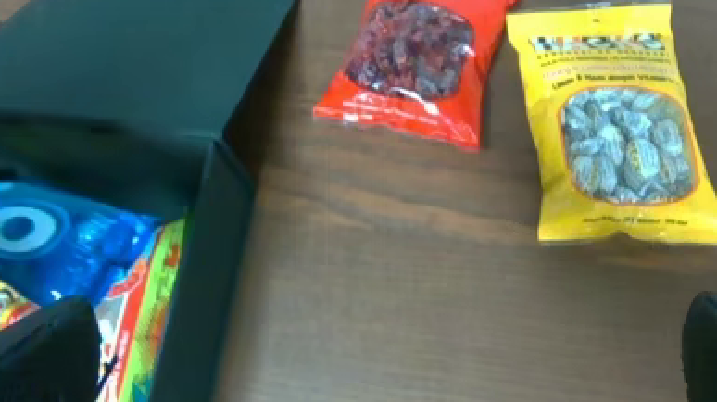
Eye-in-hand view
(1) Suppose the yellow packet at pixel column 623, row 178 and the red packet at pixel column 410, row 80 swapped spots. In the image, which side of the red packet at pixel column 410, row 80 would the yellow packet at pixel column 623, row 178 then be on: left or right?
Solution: left
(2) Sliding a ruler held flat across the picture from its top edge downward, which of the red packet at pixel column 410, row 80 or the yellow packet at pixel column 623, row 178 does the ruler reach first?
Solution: the red packet
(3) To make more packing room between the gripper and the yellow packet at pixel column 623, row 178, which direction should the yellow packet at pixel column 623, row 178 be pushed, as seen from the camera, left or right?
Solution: right
